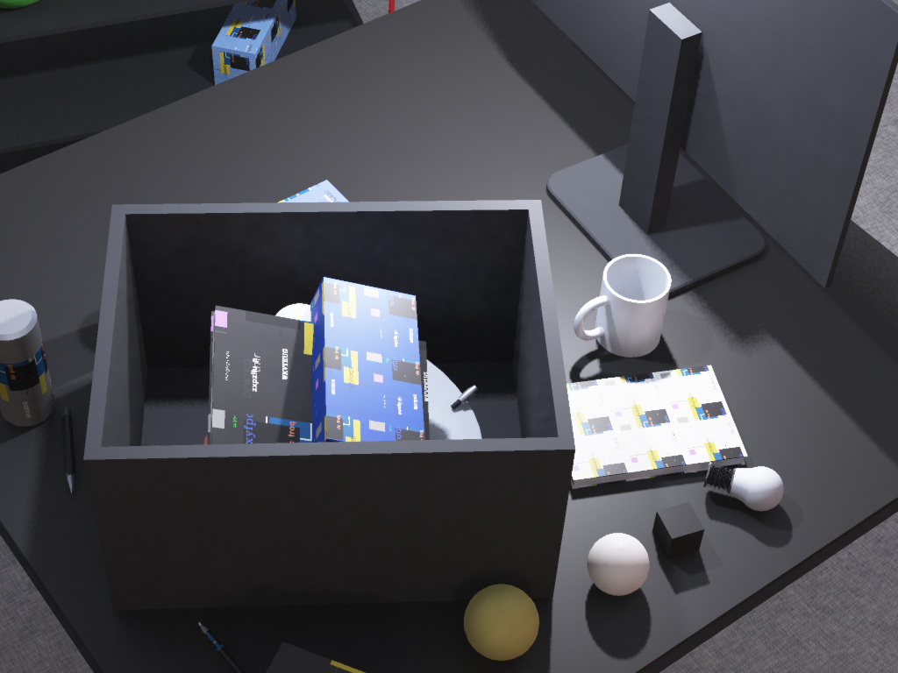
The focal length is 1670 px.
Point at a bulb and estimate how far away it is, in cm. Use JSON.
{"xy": [748, 485], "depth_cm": 158.9}
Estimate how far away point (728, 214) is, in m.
1.879
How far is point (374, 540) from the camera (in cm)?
145.2
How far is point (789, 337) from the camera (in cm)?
176.8
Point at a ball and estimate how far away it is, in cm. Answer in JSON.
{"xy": [501, 622], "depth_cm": 144.4}
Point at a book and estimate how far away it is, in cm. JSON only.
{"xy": [651, 427], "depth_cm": 166.0}
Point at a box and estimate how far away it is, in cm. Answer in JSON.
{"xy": [365, 364], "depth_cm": 145.5}
